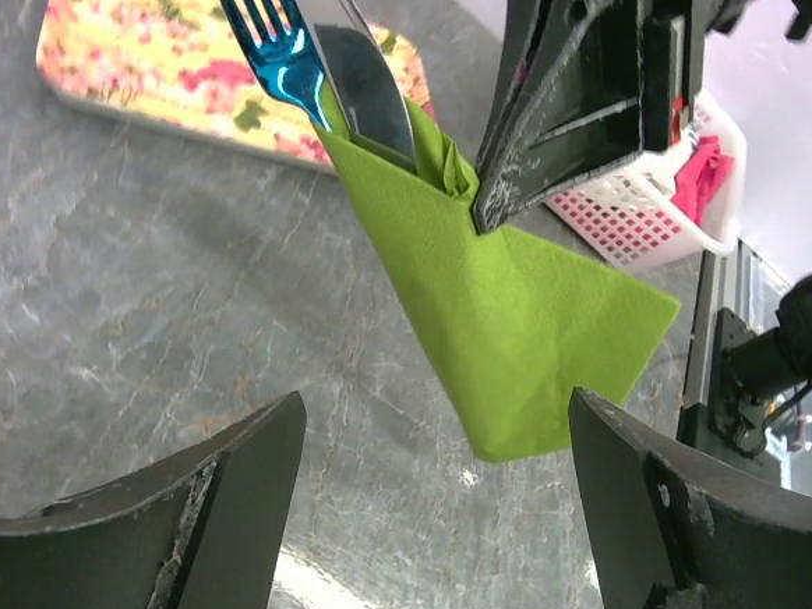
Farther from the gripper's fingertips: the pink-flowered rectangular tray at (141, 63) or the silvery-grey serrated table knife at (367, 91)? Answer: the pink-flowered rectangular tray
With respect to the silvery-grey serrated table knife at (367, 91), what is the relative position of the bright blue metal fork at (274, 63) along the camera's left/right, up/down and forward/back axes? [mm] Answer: left by 32 millimetres, up by 9 millimetres, back by 3 millimetres
